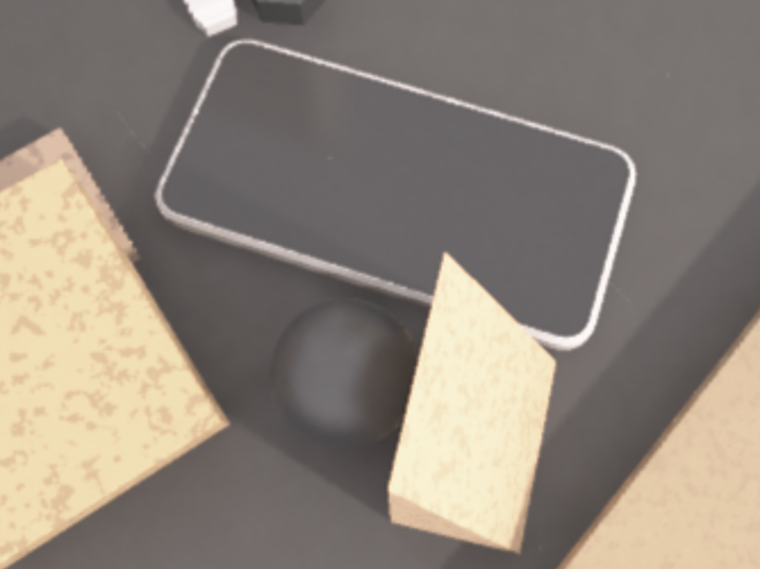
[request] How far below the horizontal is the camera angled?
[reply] 72°.
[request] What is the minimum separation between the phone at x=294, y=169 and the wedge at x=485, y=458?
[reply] 4 mm.
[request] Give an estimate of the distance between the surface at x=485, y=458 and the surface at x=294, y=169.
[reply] 114 mm.
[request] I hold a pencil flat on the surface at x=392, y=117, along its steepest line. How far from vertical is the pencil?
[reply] 90°.
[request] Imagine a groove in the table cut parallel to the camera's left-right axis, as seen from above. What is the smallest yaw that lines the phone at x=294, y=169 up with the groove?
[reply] 19°.
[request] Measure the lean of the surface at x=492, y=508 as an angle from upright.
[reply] 27°.
